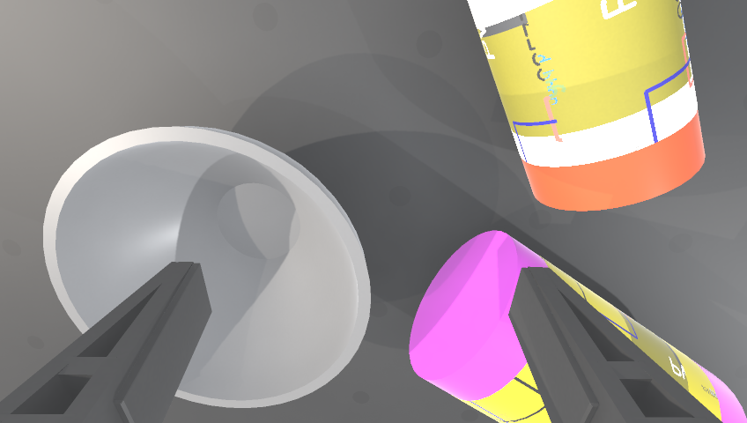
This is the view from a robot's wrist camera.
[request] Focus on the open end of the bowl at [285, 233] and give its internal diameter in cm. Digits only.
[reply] 9.6
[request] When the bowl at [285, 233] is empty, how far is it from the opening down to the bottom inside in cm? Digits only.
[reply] 4.9
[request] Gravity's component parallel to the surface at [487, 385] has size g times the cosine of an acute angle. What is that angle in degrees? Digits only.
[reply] 80
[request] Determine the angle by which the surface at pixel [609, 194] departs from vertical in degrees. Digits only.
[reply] 66
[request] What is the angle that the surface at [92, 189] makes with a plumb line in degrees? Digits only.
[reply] 20
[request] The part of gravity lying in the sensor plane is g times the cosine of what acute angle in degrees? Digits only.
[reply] 66
